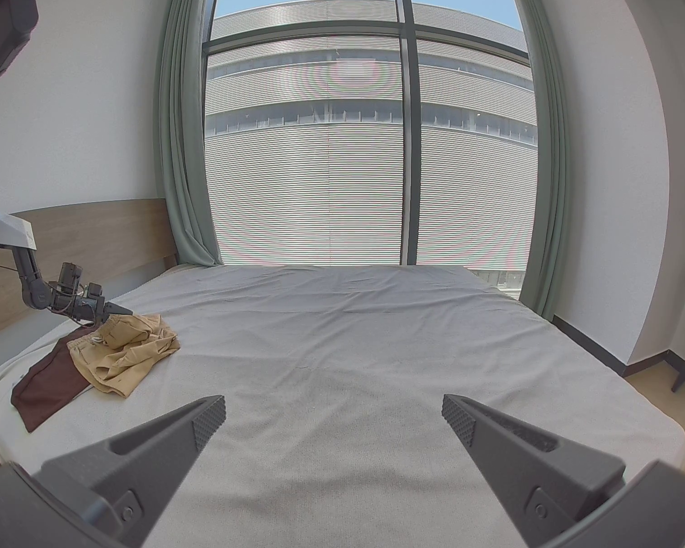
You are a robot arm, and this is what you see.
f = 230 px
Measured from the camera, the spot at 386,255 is 1.592 m away.
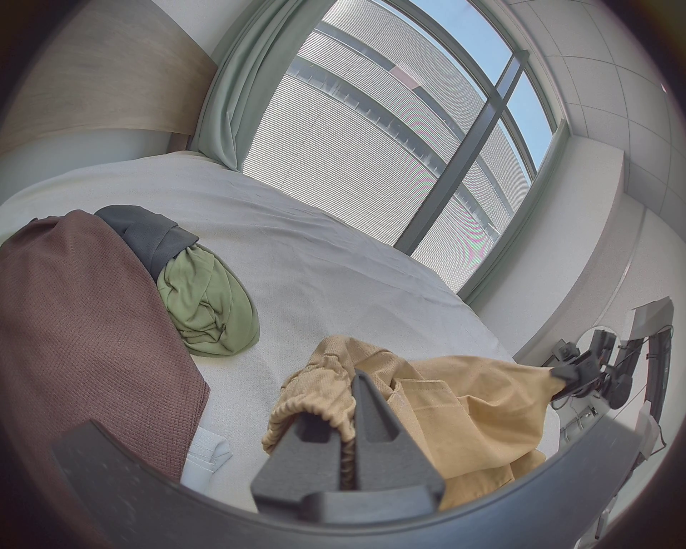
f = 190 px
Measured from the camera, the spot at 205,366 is 0.137 m away.
